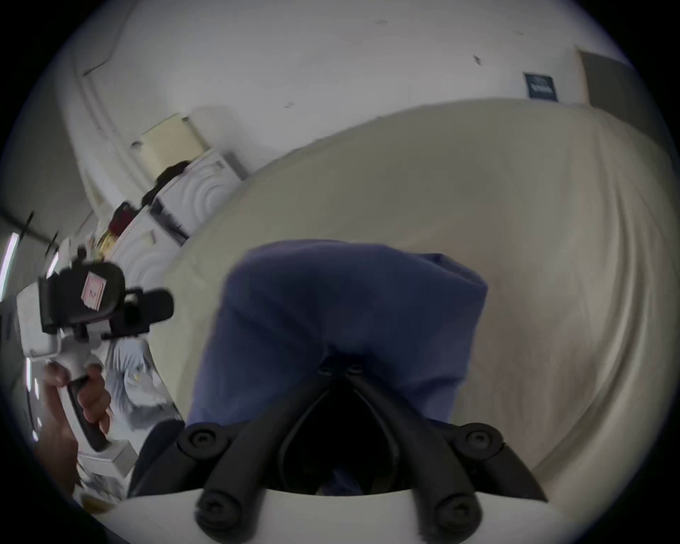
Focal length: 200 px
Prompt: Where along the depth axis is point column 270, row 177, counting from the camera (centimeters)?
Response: I'd say 56.6 cm.

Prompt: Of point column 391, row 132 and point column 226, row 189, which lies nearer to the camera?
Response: Point column 391, row 132 is closer to the camera.

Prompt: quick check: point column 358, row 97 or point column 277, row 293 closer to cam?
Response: The nearer one is point column 277, row 293.

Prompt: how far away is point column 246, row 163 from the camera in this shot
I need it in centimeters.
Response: Roughly 128.2 cm from the viewpoint.

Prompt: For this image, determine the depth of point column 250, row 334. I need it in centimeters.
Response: It's about 11.5 cm away.

